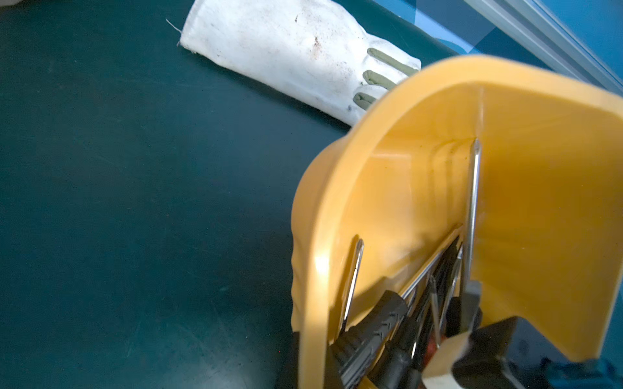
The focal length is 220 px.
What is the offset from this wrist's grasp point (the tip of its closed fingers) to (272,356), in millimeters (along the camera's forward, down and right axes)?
(54, 48, -25)

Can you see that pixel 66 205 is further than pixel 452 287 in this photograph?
No

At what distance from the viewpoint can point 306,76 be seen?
0.196 m

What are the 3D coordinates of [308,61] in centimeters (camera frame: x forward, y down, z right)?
(20.0, -12.1, 0.0)

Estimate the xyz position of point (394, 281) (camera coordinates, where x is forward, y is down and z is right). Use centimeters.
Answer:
(14.8, 5.0, 5.8)

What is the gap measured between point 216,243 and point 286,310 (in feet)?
0.219

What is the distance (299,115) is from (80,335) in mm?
196

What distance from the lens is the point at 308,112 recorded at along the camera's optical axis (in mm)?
200

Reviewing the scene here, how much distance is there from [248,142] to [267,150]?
16mm

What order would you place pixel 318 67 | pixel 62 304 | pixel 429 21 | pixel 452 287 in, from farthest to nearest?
pixel 429 21 → pixel 318 67 → pixel 452 287 → pixel 62 304

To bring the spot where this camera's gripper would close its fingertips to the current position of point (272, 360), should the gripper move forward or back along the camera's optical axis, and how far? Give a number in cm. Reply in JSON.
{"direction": "forward", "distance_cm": 5.3}

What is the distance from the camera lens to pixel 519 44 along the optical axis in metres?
0.310

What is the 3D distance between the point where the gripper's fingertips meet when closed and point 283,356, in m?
0.077

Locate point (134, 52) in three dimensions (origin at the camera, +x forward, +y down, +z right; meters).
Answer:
(0.153, -0.099, -0.122)

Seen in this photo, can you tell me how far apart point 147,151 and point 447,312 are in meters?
0.225

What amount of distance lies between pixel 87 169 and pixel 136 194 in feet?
0.093

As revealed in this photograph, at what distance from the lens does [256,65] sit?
17.8 cm

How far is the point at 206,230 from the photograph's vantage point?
0.148 meters

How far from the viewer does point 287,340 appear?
15.5 cm

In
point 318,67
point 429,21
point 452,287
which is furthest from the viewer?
point 429,21

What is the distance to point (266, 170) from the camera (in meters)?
0.173

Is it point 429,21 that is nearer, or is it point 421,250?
point 421,250

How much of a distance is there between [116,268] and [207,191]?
6.4 centimetres

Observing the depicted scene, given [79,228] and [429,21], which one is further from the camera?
[429,21]

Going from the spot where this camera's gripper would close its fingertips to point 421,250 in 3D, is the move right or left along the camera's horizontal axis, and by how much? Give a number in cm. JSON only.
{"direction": "right", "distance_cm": 7.7}

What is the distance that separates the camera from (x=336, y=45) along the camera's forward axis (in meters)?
0.212

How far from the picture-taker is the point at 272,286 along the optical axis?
0.519 ft
